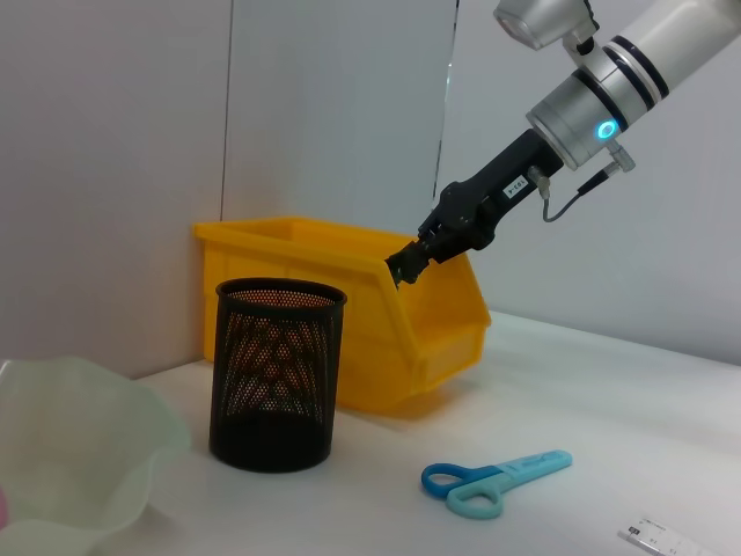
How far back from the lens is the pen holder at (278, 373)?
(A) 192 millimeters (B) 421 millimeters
(B) 421 millimeters
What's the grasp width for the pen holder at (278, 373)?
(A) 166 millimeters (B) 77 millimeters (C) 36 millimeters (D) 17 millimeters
(B) 77 millimeters
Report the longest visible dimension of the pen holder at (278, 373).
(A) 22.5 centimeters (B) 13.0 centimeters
(B) 13.0 centimeters
